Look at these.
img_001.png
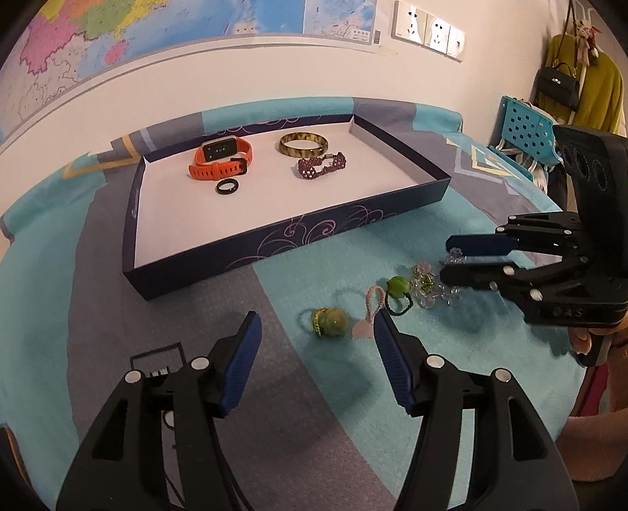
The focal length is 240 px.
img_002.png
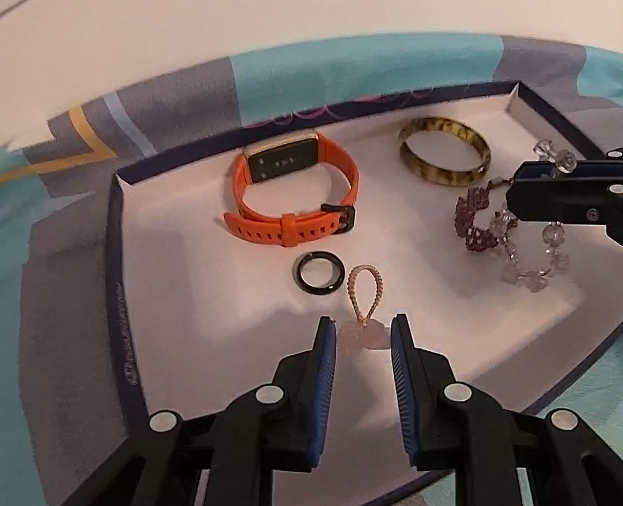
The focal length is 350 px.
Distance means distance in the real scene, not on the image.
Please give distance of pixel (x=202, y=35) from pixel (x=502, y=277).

24.3 cm

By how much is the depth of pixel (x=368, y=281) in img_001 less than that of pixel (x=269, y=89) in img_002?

6.7 cm

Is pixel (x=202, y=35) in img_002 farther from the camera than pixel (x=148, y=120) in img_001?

nope

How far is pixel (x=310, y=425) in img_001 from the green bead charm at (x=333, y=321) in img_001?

6.0 cm

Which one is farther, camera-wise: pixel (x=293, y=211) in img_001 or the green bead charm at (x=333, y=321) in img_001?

pixel (x=293, y=211) in img_001

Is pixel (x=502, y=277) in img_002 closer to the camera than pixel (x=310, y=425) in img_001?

nope

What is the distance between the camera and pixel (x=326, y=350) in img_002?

10.1 cm

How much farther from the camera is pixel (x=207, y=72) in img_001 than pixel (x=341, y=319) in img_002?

9.3 cm

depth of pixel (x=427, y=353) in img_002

9.4 cm

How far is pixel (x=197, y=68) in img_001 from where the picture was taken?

23.2 cm

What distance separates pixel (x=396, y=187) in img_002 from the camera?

19.2 cm

